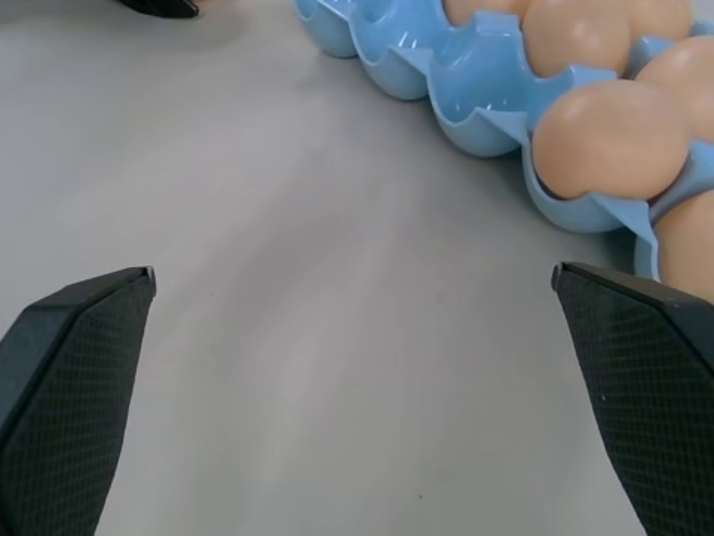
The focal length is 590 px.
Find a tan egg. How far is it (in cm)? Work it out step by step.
Position in the image: (612, 137)
Edges: (533, 138), (687, 141)
Size in the image = √((687 − 533)² + (141 − 138)²) = 154 px
Physical size ≈ 4.5 cm
Depth = focal length × physical size / size in the image = 590 × 4.5 / 154 = 17.2 cm
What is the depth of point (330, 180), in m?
0.216
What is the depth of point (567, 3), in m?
0.225
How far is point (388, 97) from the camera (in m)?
0.258
